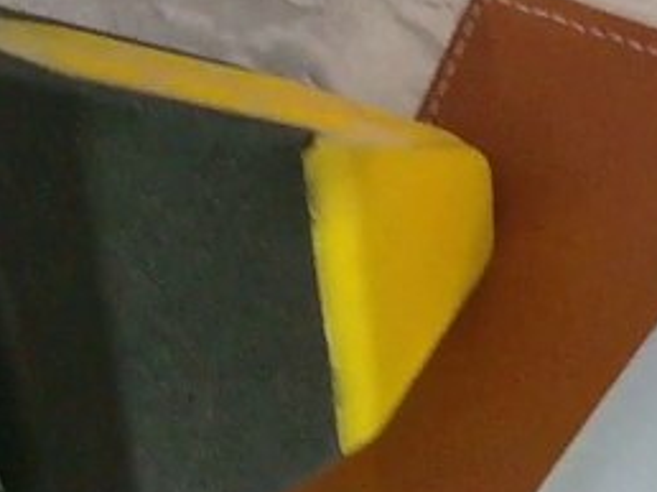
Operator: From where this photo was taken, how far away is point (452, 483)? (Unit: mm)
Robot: 135
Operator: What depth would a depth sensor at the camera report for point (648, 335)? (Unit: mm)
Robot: 123
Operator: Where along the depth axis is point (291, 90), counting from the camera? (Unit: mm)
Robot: 130
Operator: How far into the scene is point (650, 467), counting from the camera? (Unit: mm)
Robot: 113
